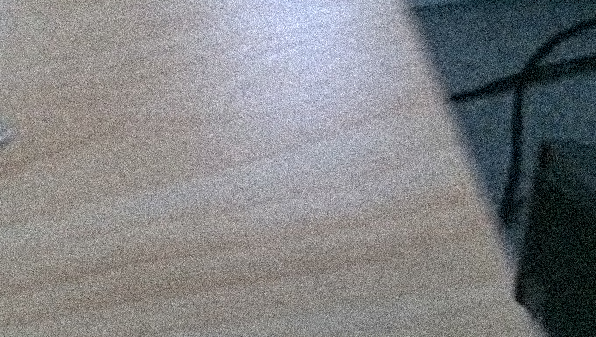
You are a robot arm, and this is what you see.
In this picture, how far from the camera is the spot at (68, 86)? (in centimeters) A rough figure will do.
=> About 21 centimeters
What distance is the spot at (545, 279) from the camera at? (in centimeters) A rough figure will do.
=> About 10 centimeters
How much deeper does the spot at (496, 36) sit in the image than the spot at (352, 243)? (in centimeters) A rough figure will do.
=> About 106 centimeters
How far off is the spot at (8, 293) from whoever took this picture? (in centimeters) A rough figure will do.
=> About 16 centimeters
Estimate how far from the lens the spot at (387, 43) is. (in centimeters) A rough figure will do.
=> About 22 centimeters
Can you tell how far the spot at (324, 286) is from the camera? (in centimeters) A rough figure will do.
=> About 16 centimeters
